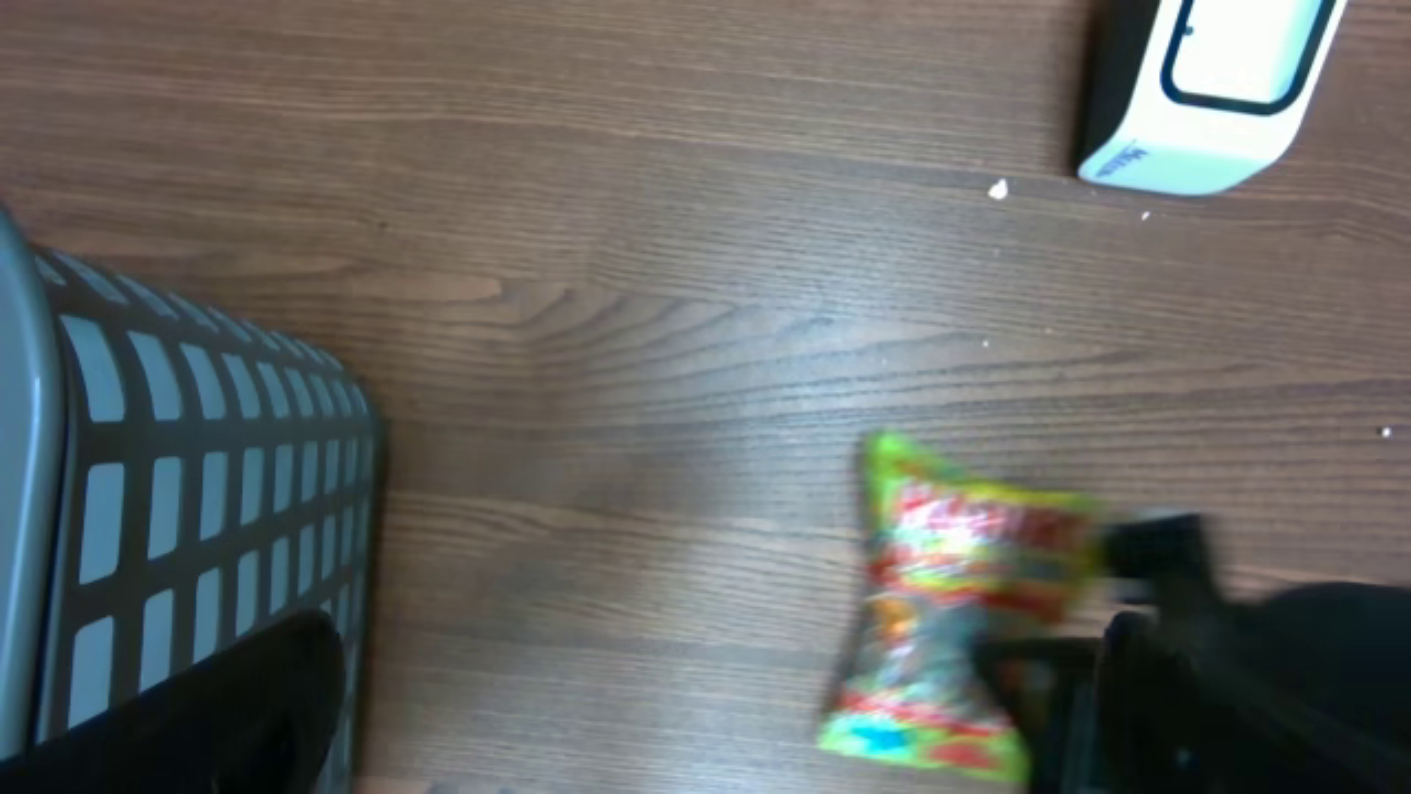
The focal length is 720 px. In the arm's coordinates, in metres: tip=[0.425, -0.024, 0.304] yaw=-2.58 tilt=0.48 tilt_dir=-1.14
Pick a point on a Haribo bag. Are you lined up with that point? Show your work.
Haribo bag: at (982, 561)
Where the gripper would land: (670, 469)
Gap right in the picture ≈ 0.178 m
Gap up in the picture ≈ -0.050 m
Picture right, in the arm's axes = (cos(yaw), sin(yaw)) = (cos(-2.58), sin(-2.58)) = (-0.846, -0.533)
Picture up, in the arm's axes = (-sin(yaw), cos(yaw)) = (0.533, -0.846)
Move = gap right · picture right + gap up · picture up = 0.178 · (-0.846, -0.533) + (-0.050) · (0.533, -0.846) = (-0.177, -0.053) m
New position = tip + move = (0.425, -0.024) + (-0.177, -0.053) = (0.248, -0.077) m
Distance to move = √((-0.177)² + (-0.053)²) = 0.185 m
Lined up (within 0.02 m)? 0.185 ≥ 0.02, so no
